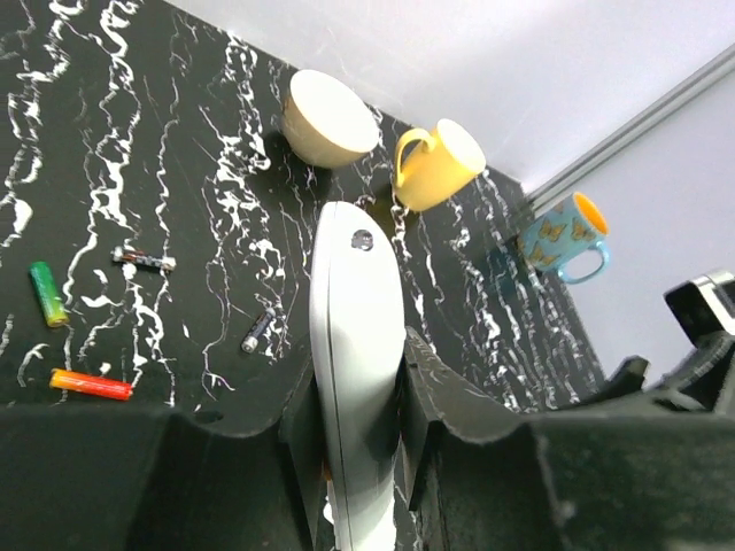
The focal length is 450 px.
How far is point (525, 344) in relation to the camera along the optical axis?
0.61 m

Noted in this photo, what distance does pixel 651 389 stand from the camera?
0.736ft

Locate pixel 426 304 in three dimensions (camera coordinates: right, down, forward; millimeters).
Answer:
(67, 29, 523)

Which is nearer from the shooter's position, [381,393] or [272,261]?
[381,393]

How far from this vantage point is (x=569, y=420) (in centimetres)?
3.4

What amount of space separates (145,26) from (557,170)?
74.9 cm

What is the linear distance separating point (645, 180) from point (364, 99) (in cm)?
50.9

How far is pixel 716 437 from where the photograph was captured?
33 millimetres

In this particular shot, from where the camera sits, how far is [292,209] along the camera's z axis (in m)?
0.47

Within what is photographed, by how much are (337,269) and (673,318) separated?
2.555 feet

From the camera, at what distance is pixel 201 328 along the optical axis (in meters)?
0.34

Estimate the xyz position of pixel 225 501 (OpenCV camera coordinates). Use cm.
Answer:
(-1.6, 2.5, 4.9)

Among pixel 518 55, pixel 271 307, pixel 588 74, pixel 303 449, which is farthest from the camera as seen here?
pixel 588 74

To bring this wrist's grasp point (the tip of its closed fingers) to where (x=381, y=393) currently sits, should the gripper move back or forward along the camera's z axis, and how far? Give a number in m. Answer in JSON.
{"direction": "back", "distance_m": 0.049}

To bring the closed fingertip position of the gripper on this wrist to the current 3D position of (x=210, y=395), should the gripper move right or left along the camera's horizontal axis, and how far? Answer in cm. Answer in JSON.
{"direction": "left", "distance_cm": 11.1}

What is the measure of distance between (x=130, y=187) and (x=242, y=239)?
0.326 feet

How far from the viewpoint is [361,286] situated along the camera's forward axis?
92 millimetres

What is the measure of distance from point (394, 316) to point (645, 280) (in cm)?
78.7

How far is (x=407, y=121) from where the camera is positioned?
28.62 inches

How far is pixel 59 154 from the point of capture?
1.116ft

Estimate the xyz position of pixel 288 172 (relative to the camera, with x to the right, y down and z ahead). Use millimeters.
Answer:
(-88, -117, 491)

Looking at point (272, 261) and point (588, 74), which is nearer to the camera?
point (272, 261)

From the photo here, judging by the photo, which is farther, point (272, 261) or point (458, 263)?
point (458, 263)

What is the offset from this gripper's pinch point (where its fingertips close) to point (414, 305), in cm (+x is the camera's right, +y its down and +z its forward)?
(5.3, 1.0, 35.8)

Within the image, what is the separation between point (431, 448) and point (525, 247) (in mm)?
713

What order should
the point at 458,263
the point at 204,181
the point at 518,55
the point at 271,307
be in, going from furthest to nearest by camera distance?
1. the point at 518,55
2. the point at 458,263
3. the point at 204,181
4. the point at 271,307

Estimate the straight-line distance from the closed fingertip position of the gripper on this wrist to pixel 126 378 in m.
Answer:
0.22
